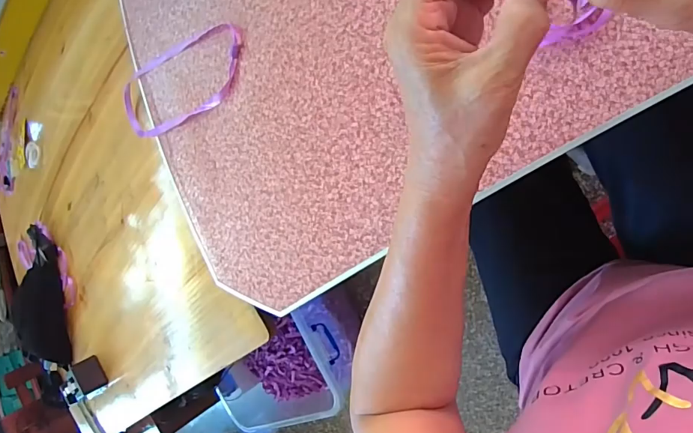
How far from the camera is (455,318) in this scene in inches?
12.06

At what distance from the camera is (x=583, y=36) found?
0.947 feet

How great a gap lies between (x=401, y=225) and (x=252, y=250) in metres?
0.249

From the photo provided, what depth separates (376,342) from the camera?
0.313 metres

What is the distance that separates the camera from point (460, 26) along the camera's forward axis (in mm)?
222

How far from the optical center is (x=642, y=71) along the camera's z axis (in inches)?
10.59

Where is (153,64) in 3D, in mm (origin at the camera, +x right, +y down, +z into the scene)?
(-257, -186, 528)

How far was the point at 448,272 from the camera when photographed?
281mm

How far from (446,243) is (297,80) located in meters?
0.235

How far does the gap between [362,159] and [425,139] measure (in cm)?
17.3

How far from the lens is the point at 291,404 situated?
4.293 ft

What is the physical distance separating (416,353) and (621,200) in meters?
0.278

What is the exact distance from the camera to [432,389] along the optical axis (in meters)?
0.314

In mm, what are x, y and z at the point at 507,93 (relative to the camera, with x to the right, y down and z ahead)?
(68, -55, 189)

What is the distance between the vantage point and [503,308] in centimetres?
54.1

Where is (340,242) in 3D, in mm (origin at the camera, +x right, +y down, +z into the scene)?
(-6, 23, 417)
